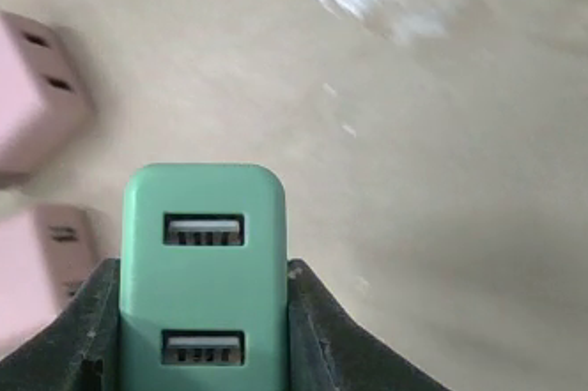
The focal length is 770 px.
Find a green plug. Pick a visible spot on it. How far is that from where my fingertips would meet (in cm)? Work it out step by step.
Where the fingertips would meet: at (206, 273), depth ≈ 15.0 cm
Green plug: at (201, 200), depth ≈ 12.0 cm
Forward = object depth - fingertip depth = 12.0 - 15.0 = -3.0 cm
Right of the fingertips ≈ -0.1 cm
Down from the fingertips ≈ -1.4 cm
Distance = √(forward² + right² + down²) = √((-3.0)² + (-0.1)² + (-1.4)²) = 3.3 cm
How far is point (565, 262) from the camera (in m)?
0.182
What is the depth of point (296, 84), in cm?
21.7
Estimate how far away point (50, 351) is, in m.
0.097
